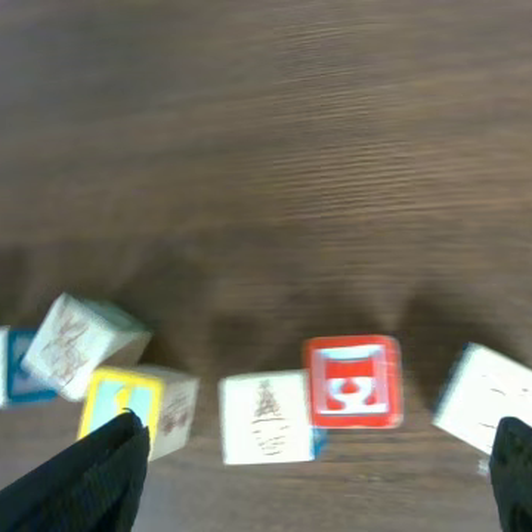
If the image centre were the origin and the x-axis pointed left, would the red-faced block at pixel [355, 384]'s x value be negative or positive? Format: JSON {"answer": "negative"}
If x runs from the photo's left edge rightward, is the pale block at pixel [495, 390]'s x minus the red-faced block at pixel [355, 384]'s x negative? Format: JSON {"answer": "no"}
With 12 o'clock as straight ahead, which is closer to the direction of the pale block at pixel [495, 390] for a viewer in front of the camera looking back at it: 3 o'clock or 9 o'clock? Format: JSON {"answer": "9 o'clock"}
